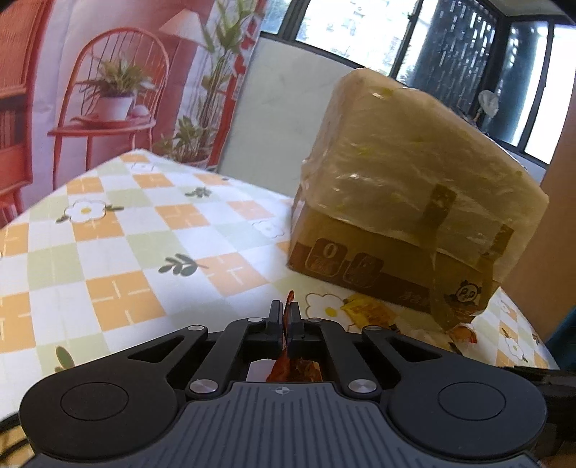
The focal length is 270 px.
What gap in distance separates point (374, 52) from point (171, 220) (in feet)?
5.956

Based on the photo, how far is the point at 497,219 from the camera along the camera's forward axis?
0.762 feet

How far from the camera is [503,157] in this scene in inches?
7.79

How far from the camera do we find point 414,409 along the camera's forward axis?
4.7cm

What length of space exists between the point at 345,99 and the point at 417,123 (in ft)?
0.228

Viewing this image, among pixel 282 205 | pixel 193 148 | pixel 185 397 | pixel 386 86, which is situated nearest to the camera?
pixel 185 397

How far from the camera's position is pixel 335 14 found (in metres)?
1.267

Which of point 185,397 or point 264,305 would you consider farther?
point 264,305

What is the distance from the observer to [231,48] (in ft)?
3.319

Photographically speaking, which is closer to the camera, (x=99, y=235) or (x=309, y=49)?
(x=99, y=235)

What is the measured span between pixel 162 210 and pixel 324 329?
0.937 ft

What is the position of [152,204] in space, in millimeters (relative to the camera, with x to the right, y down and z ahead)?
(-173, -50, 318)

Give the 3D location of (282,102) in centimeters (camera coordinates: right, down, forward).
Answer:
(-2.0, -84.4, 146.1)

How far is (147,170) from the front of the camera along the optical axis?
398mm

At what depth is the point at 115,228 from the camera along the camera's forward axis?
253mm

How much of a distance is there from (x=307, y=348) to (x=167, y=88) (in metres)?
1.107

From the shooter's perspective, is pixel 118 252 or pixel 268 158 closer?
pixel 118 252

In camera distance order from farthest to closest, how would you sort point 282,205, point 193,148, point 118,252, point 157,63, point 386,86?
point 193,148 → point 157,63 → point 282,205 → point 118,252 → point 386,86

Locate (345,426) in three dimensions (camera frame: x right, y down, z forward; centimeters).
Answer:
(1.2, 3.8, 4.5)

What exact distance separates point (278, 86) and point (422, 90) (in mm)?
1045

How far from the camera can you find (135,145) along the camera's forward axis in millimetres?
881

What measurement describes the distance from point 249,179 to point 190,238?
1482mm

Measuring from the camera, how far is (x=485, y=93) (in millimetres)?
1307
